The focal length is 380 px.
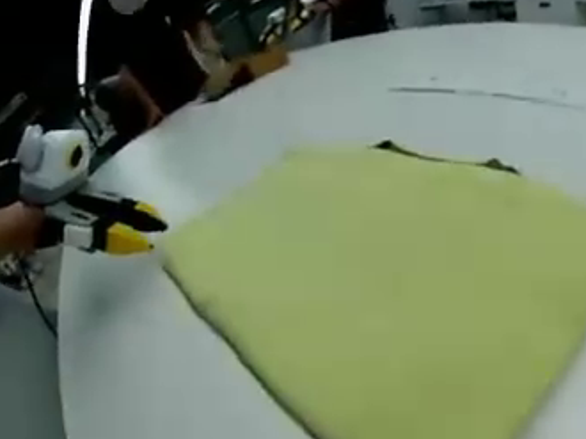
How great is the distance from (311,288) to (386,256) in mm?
49

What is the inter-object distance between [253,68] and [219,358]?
121.8 centimetres

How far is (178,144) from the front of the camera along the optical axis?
88.4cm

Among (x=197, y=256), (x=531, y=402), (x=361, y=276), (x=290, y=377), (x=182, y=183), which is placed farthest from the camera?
(x=182, y=183)

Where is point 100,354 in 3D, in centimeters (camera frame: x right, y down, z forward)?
(-19.0, 11.0, 30.9)

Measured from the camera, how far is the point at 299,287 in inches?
9.25

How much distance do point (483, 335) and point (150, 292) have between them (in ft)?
0.97

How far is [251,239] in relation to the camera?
0.31m

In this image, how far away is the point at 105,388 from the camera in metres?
0.26

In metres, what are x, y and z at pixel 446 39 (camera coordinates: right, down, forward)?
(0.313, -0.433, 0.758)

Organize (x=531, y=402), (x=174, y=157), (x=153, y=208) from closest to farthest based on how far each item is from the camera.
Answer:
(x=531, y=402) → (x=153, y=208) → (x=174, y=157)

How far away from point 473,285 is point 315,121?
1.285ft

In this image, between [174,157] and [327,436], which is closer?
[327,436]

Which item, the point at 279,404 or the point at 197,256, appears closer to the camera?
the point at 279,404

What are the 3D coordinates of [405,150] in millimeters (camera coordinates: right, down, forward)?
(98, -65, 329)

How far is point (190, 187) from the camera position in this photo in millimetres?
529

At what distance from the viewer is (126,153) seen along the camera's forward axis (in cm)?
138.2

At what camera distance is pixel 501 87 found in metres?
0.39

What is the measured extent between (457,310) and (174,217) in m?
0.38

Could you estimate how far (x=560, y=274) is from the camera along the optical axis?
5.81 inches

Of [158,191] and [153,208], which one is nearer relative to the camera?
[153,208]

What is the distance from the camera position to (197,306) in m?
0.28

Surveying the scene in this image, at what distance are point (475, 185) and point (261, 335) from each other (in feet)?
0.55
